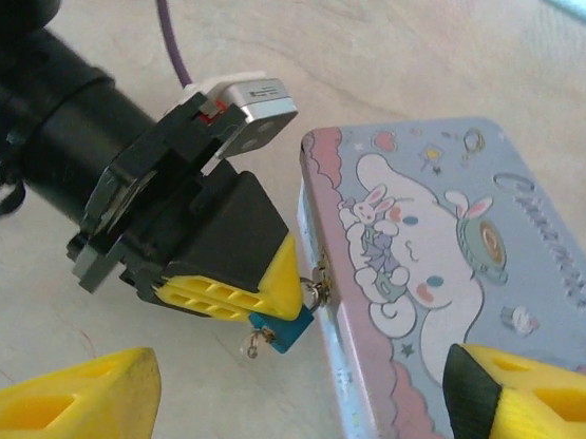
Prompt: What's the depth of the surface at (201, 76) in this frame? No need to be exact. Tell me briefly.
Response: About 38 centimetres from the camera.

Prompt: By how much does the camera's distance to the surface at (502, 33) exceed its distance to the surface at (354, 170)? No need to be exact. Tell me briefly.
Response: The gap is 24 centimetres.

Prompt: Which is closest to the camera between the surface at (423, 222) and the surface at (578, 217)? Tell me briefly.
Response: The surface at (423, 222).

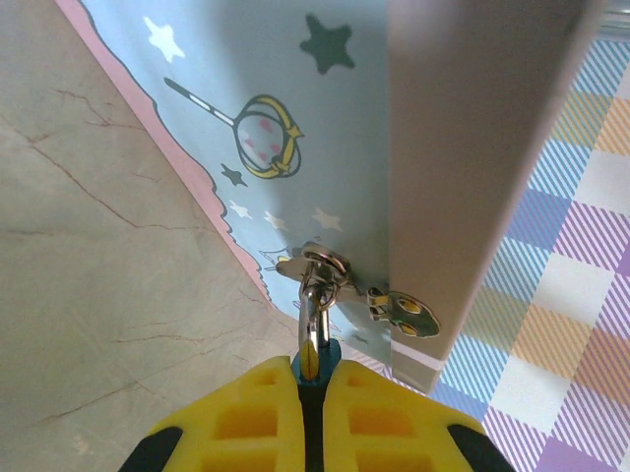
Prompt: What's the depth of the surface at (371, 260) in this frame? No need to be exact. Tell me briefly.
Response: About 7 centimetres from the camera.

Prompt: Which is closest to the camera between the surface at (294, 259) and the surface at (42, 109)? Tell me briefly.
Response: The surface at (42, 109).

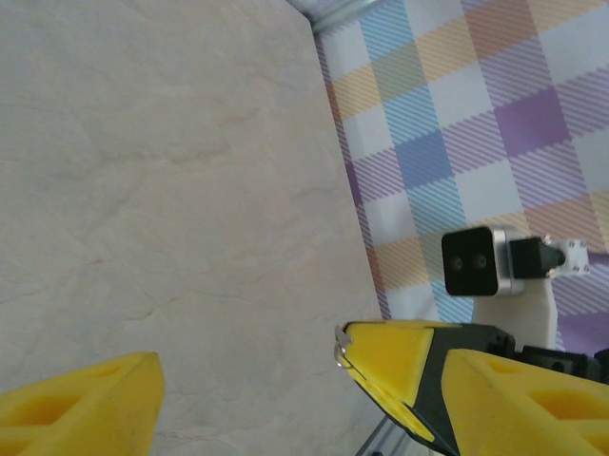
Prompt: What's the depth of the surface at (482, 66) in this frame? No need to be exact. Tell me briefly.
Response: About 63 centimetres from the camera.

Prompt: Which is closest to the camera between the surface at (57, 44) and the surface at (429, 370)? Tell me briefly.
Response: The surface at (429, 370).

